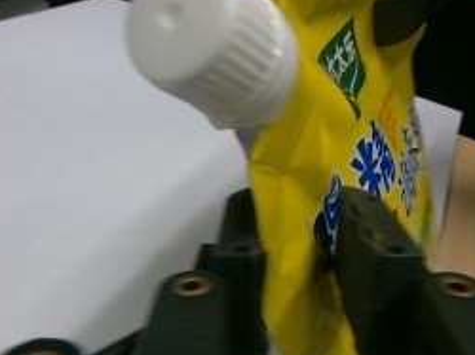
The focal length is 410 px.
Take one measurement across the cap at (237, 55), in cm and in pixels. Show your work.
Actual span: about 3.5 cm
Endpoints: (130, 55), (297, 55)
Span in the image = 297 - 130 = 167 px
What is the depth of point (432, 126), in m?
0.440
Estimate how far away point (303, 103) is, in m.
0.088
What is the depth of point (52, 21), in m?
0.472
